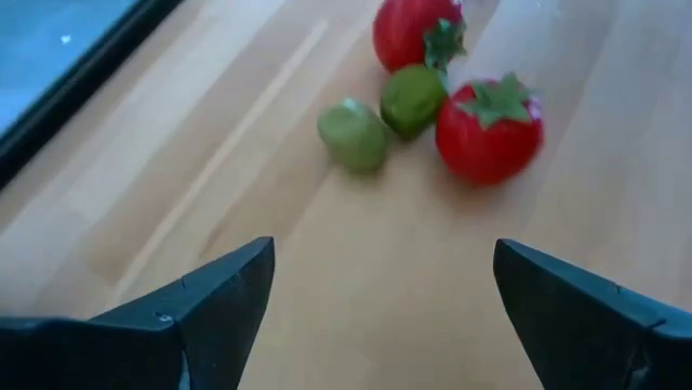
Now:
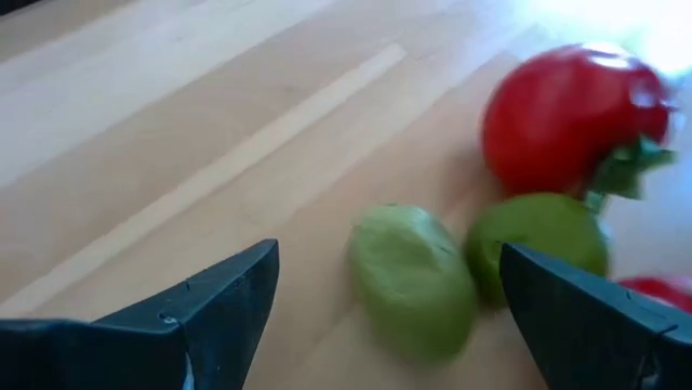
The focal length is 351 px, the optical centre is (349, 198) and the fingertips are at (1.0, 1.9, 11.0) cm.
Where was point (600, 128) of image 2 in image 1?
[421, 20]
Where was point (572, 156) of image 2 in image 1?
[414, 41]
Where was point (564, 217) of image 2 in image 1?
[417, 75]
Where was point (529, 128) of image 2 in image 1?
[391, 34]
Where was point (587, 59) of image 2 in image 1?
out of view
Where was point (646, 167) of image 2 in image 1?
[449, 32]
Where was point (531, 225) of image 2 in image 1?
[402, 85]
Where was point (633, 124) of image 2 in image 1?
[435, 12]
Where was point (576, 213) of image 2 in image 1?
[424, 71]
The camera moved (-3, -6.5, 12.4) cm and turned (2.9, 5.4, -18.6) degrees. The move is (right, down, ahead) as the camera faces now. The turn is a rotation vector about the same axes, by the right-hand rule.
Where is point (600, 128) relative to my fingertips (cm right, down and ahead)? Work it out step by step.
Match in image 1: (421, 20)
Lens distortion: small
Corrected for the turn = (421, 20) rotated by (-2.9, -5.4, 18.6) degrees = (434, 70)
Parallax in x = 434 − 600 = -166 px
Pixels from centre = 434 − 349 = 85 px
Depth = (focal length × move right − pixels from centre × move ahead) ÷ parallax = (351 × (-3) − 85 × 12.4) ÷ (-166) = (-1053 − 1054) ÷ (-166) = -2107 ÷ (-166) = 12.7 cm
Right of the camera = (x − centre x) × depth ÷ focal length = (600 − 349) × 12.7 ÷ 351 = 9.1 cm
Down from the camera = (y − centre y) × depth ÷ focal length = (128 − 198) × 12.7 ÷ 351 = -2.5 cm
Offset = (right, down, depth) − fingertips = (9.1, -2.5, 12.7) − (1.0, 1.9, 11.0) = (8.1, -4.4, 1.7) cm
Between the fingers? no
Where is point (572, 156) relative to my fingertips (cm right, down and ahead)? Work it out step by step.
Match in image 1: (414, 41)
Lens distortion: small
Corrected for the turn = (414, 41) rotated by (-2.9, -5.4, 18.6) degrees = (422, 87)
Parallax in x = 422 − 572 = -150 px
Pixels from centre = 422 − 349 = 73 px
Depth = (focal length × move right − pixels from centre × move ahead) ÷ parallax = (351 × (-3) − 73 × 12.4) ÷ (-150) = (-1053 − 905.2) ÷ (-150) = -1958.2 ÷ (-150) = 13.1 cm
Right of the camera = (x − centre x) × depth ÷ focal length = (572 − 349) × 13.1 ÷ 351 = 8.3 cm
Down from the camera = (y − centre y) × depth ÷ focal length = (156 − 198) × 13.1 ÷ 351 = -1.6 cm
Offset = (right, down, depth) − fingertips = (8.3, -1.6, 13.1) − (1.0, 1.9, 11.0) = (7.3, -3.5, 2.1) cm
Between the fingers? no
